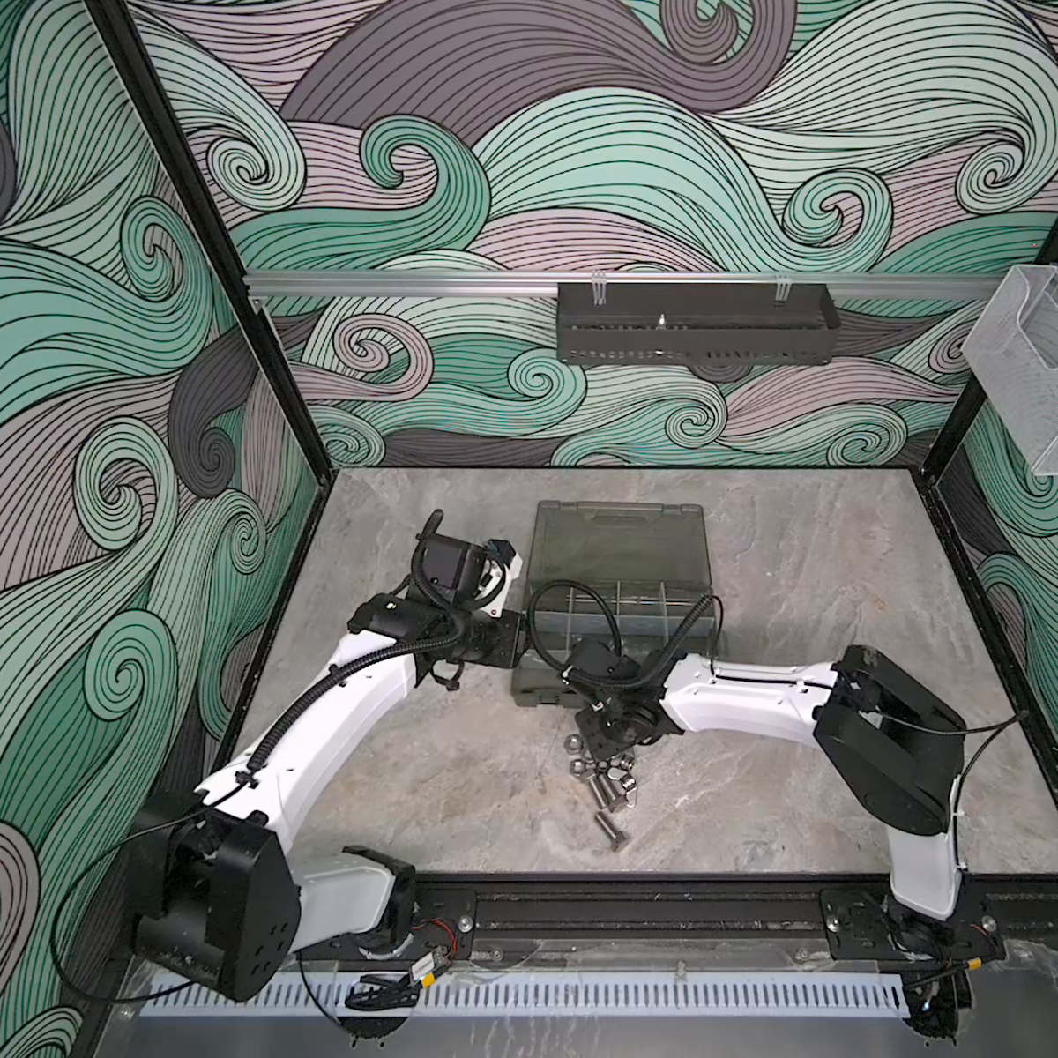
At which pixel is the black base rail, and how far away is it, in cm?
(1038, 917), 75.4 cm
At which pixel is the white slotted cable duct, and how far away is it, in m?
(861, 995), 0.709 m
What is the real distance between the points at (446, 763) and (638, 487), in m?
0.593
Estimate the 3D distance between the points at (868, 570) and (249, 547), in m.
1.022
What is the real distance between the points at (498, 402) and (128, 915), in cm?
90.5
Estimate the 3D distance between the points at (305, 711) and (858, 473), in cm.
107.2
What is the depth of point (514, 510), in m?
1.173
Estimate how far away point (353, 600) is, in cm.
104.7
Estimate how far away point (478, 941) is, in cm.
74.1
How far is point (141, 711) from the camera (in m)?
0.793
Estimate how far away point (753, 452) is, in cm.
124.8
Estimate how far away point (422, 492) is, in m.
1.208
